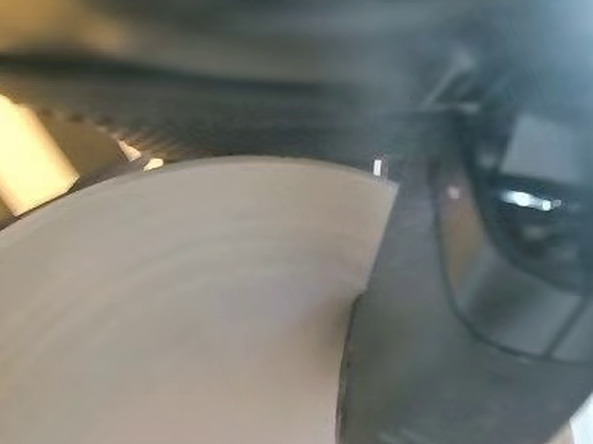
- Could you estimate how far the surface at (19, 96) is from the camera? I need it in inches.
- 2.7 inches
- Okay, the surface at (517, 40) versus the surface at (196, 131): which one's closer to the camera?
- the surface at (517, 40)
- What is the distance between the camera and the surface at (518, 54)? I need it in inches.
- 1.8 inches
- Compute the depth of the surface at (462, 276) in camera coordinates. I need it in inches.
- 1.6 inches
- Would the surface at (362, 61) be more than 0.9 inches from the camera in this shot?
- yes
